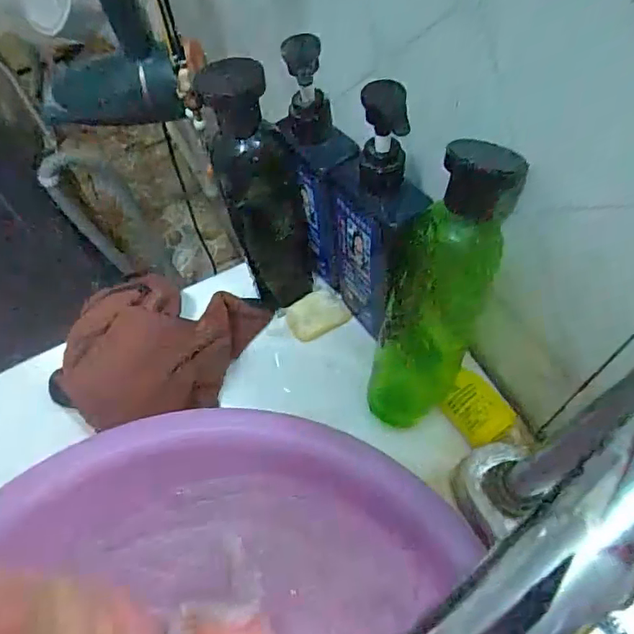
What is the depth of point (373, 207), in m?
0.314
